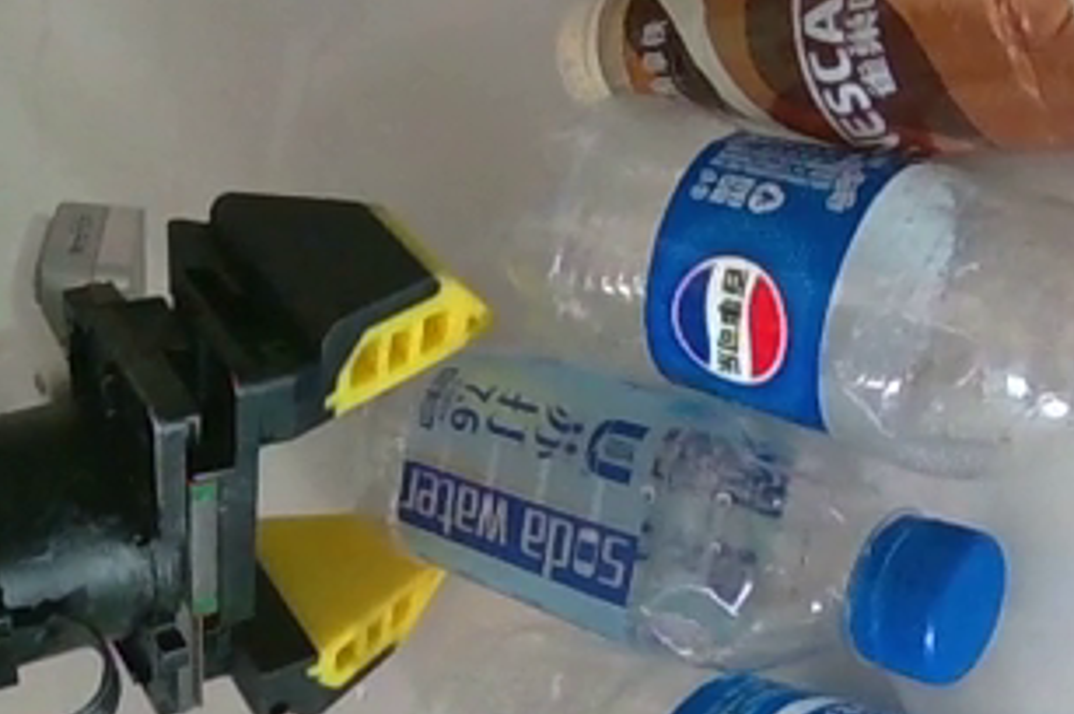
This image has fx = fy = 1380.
Prompt: Looking at the blue-labelled bottle at (680, 523), how wide is it?
[A] 0.026 m [B] 0.053 m
Response: [B]

